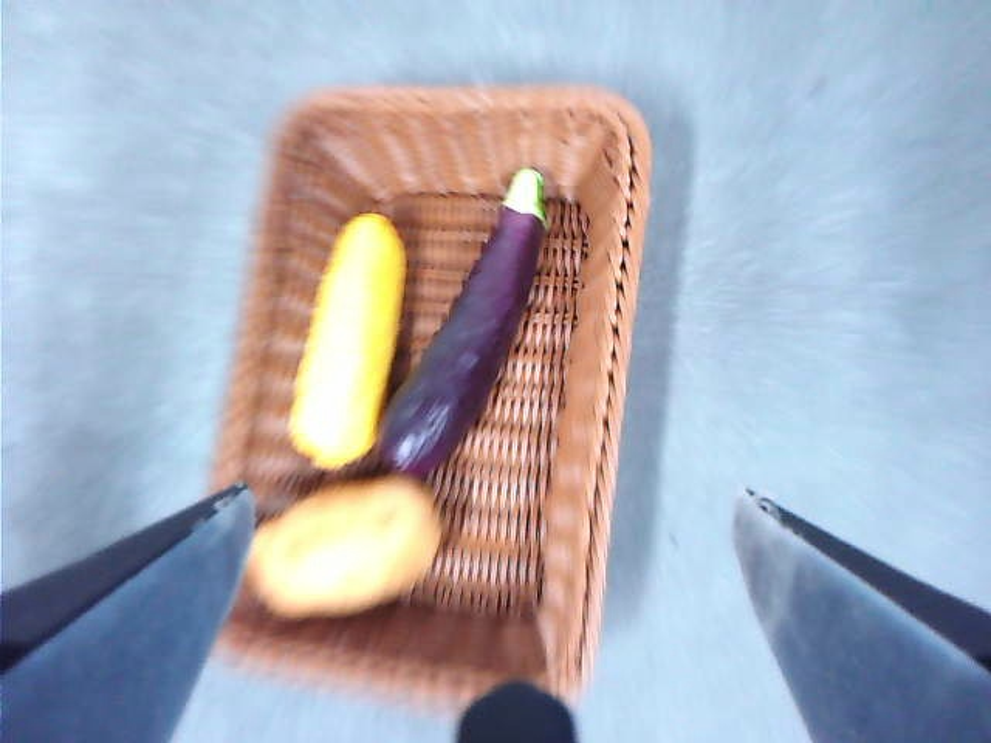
<question>sideways offset the basket at (607, 310) vs gripper
Use a full sentence.</question>
<answer>Seen from the wrist camera, the basket at (607, 310) is offset from the fingertips by 4.5 centimeters right.</answer>
<question>What's the horizontal offset of the corn at (349, 361) from the tool tip in this view? Use a full sentence.</question>
<answer>The horizontal offset in the image from the tool tip to the corn at (349, 361) is 7.8 centimeters left.</answer>
<question>How far forward, along the gripper's axis, is the basket at (607, 310) from the tips of the jaws? Use a full sentence.</question>
<answer>Counting only the direction the gripper points, the basket at (607, 310) is ahead of the jaw tips by 18.4 centimeters.</answer>
